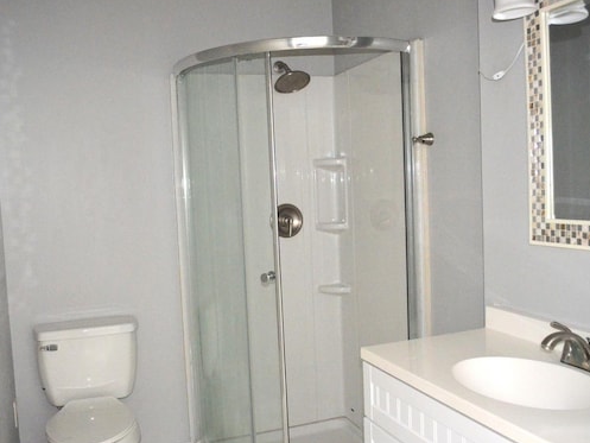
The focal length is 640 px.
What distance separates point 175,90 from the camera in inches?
126

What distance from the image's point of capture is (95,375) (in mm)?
2995

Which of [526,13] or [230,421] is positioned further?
[230,421]

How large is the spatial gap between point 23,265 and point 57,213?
11.5 inches

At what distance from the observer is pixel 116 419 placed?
274 cm

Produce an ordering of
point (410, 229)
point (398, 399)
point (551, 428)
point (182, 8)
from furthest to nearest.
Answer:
point (182, 8) > point (410, 229) > point (398, 399) > point (551, 428)

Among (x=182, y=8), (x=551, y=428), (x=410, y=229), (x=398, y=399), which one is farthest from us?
(x=182, y=8)

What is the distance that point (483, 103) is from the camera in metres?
2.17

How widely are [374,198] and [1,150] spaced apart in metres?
1.76

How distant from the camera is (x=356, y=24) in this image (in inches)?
129

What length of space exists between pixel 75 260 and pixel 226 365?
91cm

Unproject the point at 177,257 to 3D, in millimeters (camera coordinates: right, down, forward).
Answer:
(-603, 183, 3287)

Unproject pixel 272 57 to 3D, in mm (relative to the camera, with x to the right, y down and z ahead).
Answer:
(-97, -704, 2752)

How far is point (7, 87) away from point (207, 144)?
981 millimetres

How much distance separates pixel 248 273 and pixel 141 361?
895 mm

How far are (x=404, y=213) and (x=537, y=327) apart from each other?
0.91 m

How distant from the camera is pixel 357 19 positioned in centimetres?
326

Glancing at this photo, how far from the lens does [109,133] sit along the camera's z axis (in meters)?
3.16

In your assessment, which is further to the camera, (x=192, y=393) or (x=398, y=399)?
(x=192, y=393)

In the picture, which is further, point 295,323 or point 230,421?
point 295,323

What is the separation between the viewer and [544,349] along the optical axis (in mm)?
1870

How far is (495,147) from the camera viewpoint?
2.12 metres

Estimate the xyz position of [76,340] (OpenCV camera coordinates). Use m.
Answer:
(-1.01, 0.55, 2.97)
